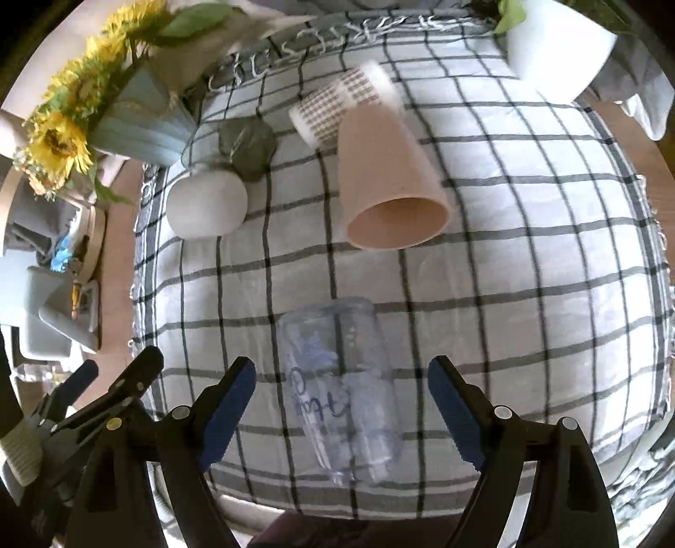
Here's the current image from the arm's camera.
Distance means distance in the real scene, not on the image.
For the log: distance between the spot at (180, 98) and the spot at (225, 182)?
11.8 inches
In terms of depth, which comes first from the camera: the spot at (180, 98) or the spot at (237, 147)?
the spot at (237, 147)
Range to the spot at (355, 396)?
5.3 inches
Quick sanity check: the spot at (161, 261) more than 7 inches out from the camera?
yes
